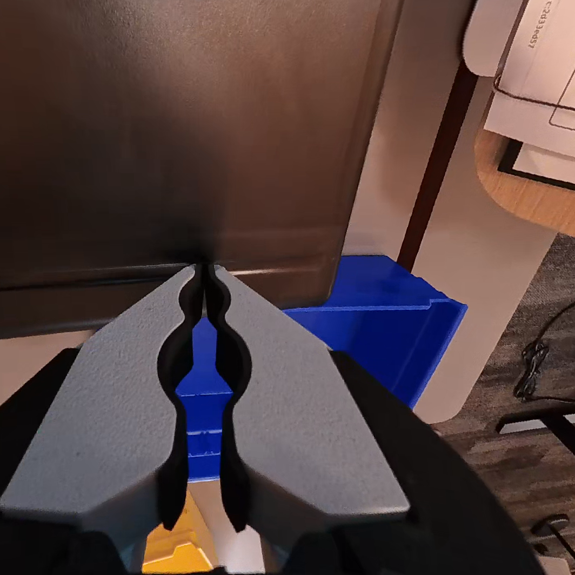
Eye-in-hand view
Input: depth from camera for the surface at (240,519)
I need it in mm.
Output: 75
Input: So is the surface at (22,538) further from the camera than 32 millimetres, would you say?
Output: yes
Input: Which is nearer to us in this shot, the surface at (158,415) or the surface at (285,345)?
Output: surface at (158,415)
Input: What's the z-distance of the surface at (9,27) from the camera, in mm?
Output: 95
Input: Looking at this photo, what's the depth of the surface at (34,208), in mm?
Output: 118
